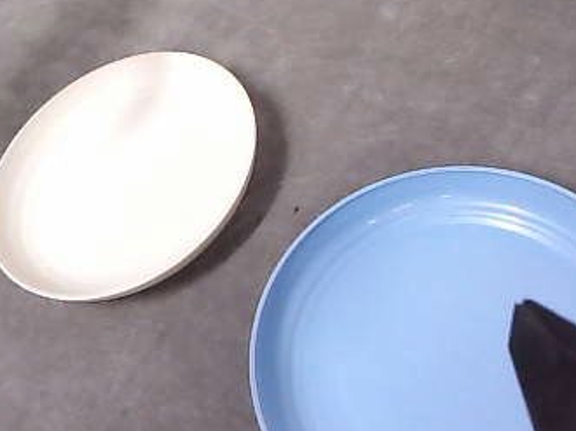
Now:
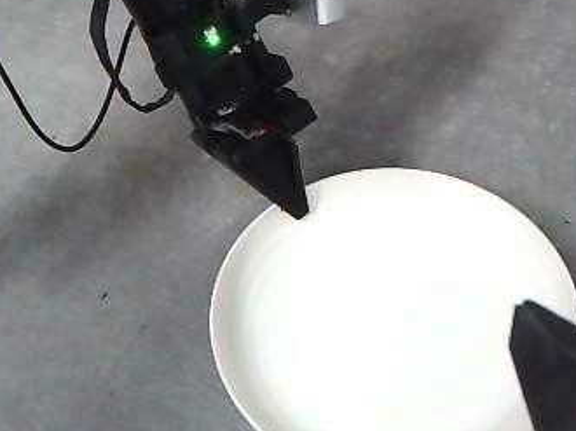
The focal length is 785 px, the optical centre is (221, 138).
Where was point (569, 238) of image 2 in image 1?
out of view
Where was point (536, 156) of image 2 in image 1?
out of view
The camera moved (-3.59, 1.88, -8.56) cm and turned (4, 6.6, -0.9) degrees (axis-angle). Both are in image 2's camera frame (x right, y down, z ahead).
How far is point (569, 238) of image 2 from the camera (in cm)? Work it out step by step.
In image 1: out of view, so can't triangulate
Depth ~ 49.2 cm
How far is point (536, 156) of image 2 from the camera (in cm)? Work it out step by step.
In image 1: out of view, so can't triangulate
Depth ~ 53.7 cm
